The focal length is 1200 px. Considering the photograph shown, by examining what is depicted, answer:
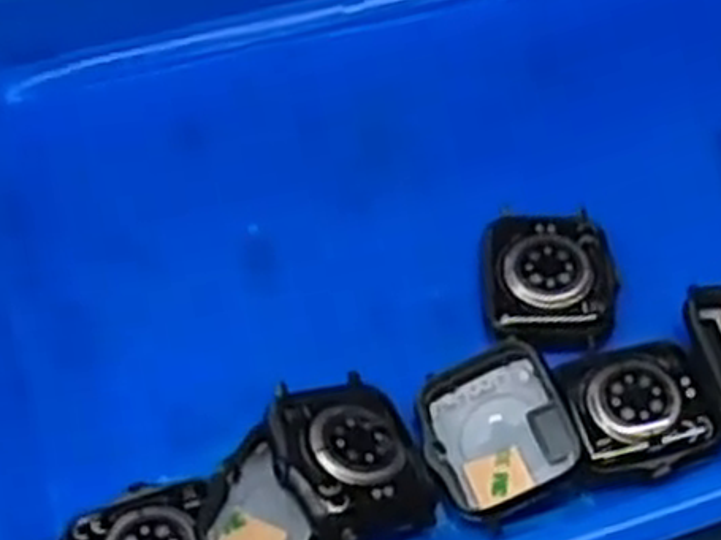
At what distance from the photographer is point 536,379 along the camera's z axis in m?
0.315

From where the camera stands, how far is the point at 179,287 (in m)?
0.354

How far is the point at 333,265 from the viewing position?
357 millimetres

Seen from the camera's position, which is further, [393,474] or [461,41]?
[461,41]

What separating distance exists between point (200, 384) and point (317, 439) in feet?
0.174

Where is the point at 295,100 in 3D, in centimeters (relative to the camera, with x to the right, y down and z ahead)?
(-2.1, -5.5, 39.5)

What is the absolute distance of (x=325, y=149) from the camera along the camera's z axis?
387 millimetres

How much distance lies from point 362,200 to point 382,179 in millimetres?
10

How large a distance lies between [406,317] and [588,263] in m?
0.054

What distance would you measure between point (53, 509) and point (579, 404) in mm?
137

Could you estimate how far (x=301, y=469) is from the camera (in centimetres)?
28.8

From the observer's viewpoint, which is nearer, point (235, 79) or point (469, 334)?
point (469, 334)

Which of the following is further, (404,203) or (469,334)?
(404,203)

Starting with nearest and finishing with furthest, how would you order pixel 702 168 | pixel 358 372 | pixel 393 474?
pixel 393 474 < pixel 358 372 < pixel 702 168

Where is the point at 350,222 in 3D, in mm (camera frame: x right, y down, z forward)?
(-3, -14, 368)

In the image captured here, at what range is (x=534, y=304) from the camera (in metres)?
0.330

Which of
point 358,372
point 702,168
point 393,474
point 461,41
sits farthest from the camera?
point 461,41

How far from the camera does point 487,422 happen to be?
31.6 cm

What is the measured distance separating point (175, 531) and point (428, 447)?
0.222 ft

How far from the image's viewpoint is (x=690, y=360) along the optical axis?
1.043ft

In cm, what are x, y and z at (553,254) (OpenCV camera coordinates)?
(5.4, -0.4, 33.6)

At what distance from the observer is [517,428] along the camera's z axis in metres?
0.313

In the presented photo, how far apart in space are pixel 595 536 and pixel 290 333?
103mm
